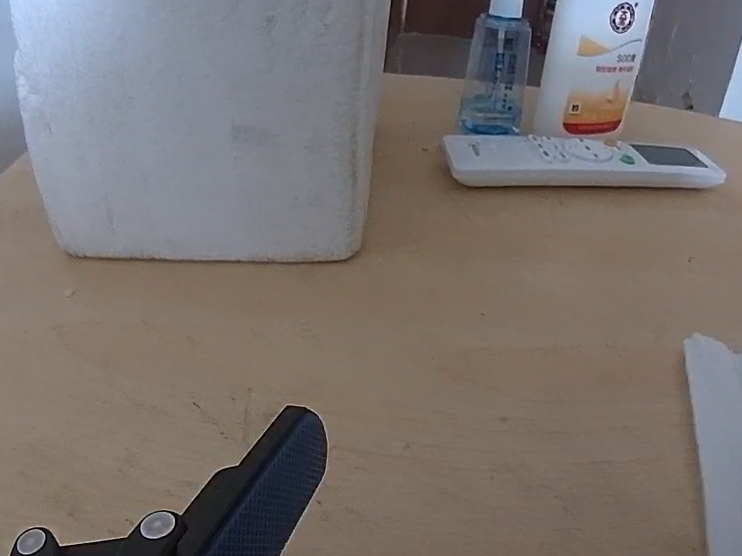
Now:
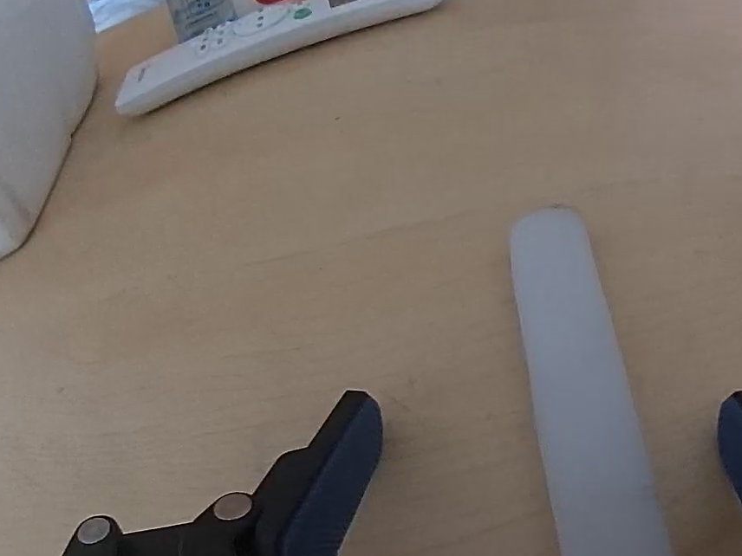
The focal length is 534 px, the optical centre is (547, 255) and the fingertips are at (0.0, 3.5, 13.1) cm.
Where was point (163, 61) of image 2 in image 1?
[497, 146]
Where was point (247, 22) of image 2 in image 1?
[577, 147]
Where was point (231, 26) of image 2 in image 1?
[562, 144]
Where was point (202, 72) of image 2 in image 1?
[547, 174]
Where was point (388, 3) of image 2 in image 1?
[688, 176]
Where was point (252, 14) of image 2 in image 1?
[573, 140]
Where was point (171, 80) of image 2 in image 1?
[519, 169]
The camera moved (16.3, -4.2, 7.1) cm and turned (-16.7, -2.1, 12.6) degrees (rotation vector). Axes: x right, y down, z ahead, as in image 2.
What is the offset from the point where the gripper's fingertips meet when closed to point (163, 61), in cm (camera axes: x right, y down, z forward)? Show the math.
In image 1: (497, 146)
Lens distortion: too large to triangulate
Estimated depth ≈ 21.5 cm
Right of the camera ≈ -20.4 cm
Down from the camera ≈ -10.3 cm
From the fingertips = (right, down, depth) - fingertips = (-20.4, -10.3, 21.5) - (0.0, 3.5, 13.1) = (-20.4, -13.8, 8.4) cm
Between the fingers? no
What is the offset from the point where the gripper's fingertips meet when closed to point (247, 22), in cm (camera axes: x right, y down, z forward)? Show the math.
In image 1: (577, 147)
Lens distortion: too large to triangulate
Estimated depth ≈ 22.9 cm
Right of the camera ≈ -15.8 cm
Down from the camera ≈ -12.2 cm
From the fingertips = (right, down, depth) - fingertips = (-15.8, -12.2, 22.9) - (0.0, 3.5, 13.1) = (-15.8, -15.7, 9.8) cm
Between the fingers? no
